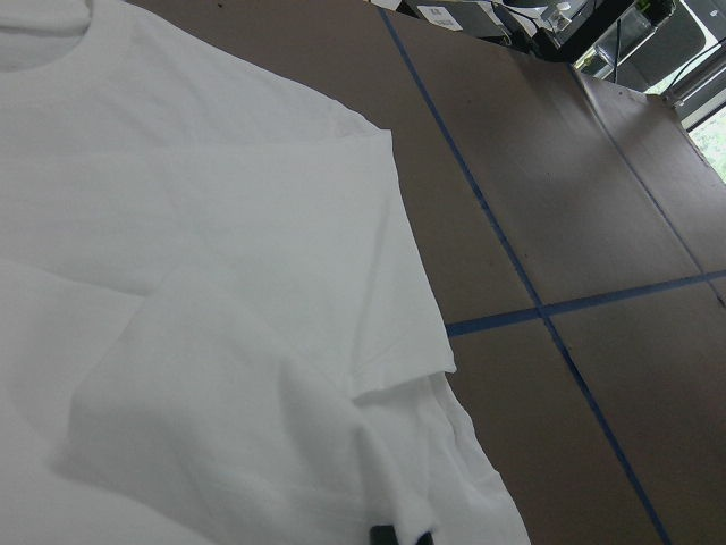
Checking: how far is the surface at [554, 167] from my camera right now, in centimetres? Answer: That's 63.7cm.
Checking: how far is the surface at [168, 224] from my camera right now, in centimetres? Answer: That's 30.6cm.
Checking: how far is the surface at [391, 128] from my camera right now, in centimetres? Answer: That's 49.0cm.
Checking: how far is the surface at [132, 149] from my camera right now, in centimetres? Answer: That's 32.1cm.
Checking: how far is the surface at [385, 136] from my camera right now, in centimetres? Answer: That's 47.0cm.
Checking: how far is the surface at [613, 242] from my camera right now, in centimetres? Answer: That's 61.3cm.
